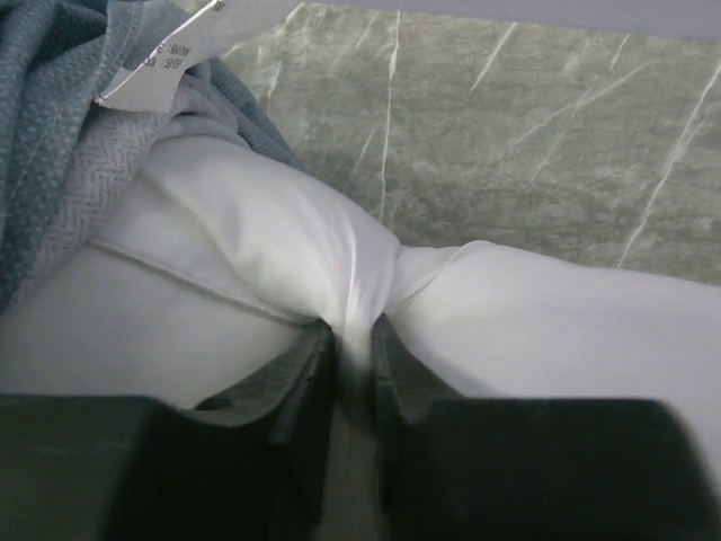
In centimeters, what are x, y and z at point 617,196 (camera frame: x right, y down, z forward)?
(17.2, -5.0, 30.4)

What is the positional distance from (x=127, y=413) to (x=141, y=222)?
14.9 centimetres

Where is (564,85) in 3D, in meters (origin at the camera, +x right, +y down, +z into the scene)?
(0.143, -0.134, 0.322)

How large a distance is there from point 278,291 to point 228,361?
29 mm

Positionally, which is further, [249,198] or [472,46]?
[472,46]

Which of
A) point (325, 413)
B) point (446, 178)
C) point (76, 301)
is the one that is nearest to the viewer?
point (325, 413)

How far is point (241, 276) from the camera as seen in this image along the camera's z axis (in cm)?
16.0

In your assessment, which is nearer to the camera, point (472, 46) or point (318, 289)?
point (318, 289)

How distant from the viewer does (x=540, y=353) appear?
163mm

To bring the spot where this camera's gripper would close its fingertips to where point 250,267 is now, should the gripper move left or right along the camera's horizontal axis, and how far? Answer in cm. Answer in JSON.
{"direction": "left", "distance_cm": 3.7}

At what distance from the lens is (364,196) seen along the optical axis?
33.7 centimetres

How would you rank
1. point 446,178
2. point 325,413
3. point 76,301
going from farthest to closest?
point 446,178, point 76,301, point 325,413

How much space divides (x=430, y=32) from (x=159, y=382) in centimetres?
32.4

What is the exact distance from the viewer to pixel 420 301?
16.2 cm

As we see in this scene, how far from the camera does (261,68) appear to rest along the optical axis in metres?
0.371

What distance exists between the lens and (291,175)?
17.5 centimetres

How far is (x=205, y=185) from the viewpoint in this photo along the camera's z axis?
169 mm

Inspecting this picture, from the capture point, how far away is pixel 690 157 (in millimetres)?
299

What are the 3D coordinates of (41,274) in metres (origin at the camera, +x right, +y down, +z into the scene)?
(-0.107, 0.002, 0.142)

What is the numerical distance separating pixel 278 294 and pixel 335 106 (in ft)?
0.792

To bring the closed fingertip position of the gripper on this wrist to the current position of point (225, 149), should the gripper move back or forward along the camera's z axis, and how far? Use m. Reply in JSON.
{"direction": "forward", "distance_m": 0.031}

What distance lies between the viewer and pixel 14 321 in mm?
141

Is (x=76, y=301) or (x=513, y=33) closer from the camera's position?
(x=76, y=301)

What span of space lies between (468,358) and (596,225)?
19.9 centimetres

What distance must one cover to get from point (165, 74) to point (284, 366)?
116 millimetres

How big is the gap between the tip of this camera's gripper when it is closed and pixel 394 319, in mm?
17

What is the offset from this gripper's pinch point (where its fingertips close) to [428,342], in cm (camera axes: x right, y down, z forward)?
(2.6, 0.8, 0.8)
